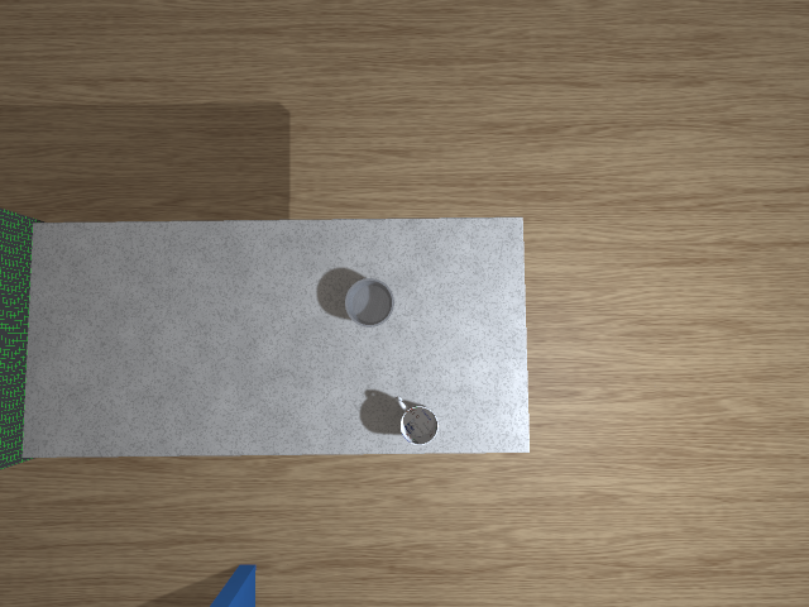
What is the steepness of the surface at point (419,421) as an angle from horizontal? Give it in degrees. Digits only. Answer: 0
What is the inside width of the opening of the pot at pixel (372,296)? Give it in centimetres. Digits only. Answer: 10.0
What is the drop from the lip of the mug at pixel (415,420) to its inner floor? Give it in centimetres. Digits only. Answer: 5.6
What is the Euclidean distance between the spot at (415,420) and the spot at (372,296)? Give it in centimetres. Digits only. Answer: 29.8
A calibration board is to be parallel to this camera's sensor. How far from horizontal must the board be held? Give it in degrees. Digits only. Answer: 4
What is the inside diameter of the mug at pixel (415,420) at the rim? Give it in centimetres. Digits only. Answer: 7.8
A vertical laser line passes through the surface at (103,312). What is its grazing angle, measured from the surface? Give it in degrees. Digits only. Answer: 90
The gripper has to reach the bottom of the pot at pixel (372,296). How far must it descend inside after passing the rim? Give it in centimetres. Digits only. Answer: 3.7
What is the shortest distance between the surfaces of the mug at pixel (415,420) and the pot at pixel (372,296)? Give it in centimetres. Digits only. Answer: 16.2
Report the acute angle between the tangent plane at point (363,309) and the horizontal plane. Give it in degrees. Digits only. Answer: 1
